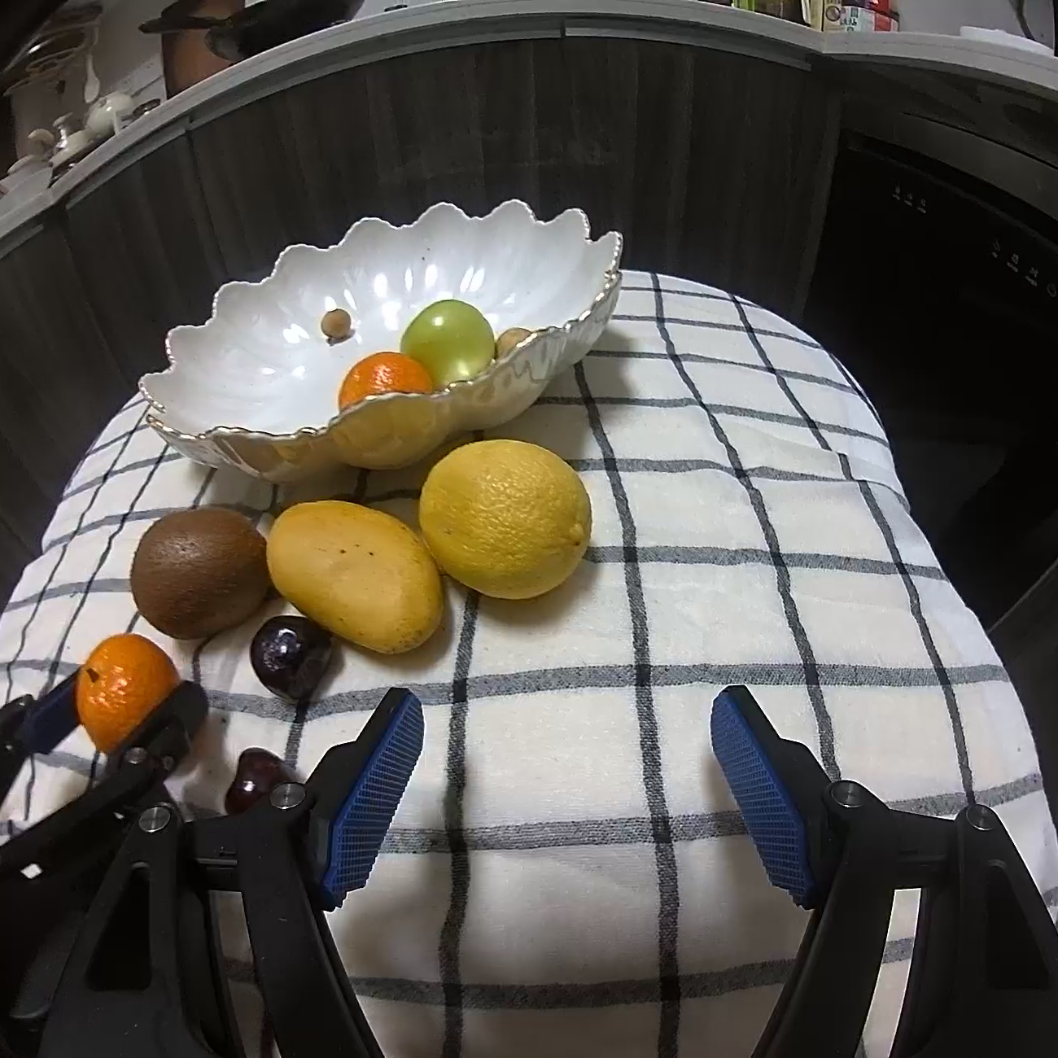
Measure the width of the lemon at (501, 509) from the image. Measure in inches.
2 in
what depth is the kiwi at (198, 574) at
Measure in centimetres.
15 cm
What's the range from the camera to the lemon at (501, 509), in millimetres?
151 mm
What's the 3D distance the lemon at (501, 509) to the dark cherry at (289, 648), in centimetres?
9 cm
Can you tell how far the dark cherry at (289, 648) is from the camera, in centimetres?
15 cm
